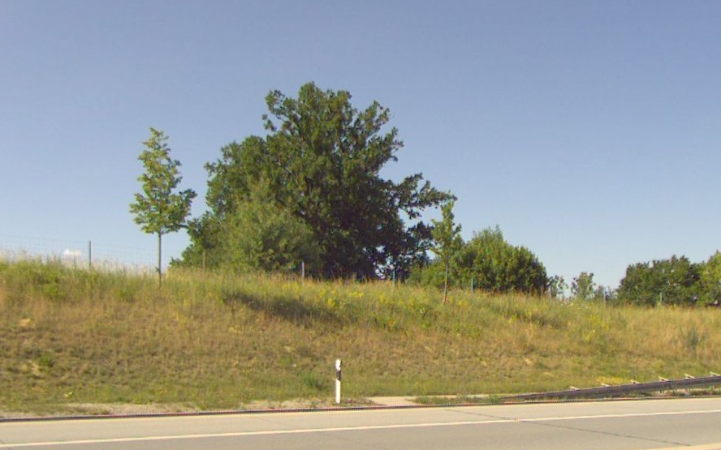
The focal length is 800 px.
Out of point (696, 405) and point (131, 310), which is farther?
point (131, 310)

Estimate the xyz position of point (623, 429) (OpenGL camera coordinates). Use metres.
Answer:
(4.65, -3.47, -13.92)

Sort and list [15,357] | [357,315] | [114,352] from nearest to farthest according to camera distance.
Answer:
[15,357] < [114,352] < [357,315]

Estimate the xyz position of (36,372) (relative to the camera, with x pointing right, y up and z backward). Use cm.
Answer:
(-769, -334, -1853)

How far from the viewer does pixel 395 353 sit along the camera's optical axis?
82.5 ft

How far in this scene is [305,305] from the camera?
87.4 feet

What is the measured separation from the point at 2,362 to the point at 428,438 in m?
11.3

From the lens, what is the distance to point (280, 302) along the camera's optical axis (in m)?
26.2

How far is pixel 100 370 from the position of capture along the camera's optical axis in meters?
19.3

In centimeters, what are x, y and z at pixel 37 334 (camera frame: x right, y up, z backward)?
(-826, -267, -2007)

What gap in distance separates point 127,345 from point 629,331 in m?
20.9

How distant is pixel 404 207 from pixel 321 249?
25.8ft

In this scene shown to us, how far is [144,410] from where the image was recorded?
629 inches

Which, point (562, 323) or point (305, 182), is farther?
point (305, 182)

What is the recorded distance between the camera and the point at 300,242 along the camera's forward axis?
55359 mm

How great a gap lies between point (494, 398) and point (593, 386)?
4.90m

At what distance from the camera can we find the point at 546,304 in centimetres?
3367

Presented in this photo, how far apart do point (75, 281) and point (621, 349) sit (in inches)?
795

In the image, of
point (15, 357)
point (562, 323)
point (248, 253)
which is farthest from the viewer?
point (248, 253)

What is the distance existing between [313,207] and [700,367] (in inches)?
1714

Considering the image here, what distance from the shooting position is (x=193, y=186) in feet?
83.3

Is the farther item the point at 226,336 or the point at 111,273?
the point at 111,273

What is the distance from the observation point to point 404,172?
226ft
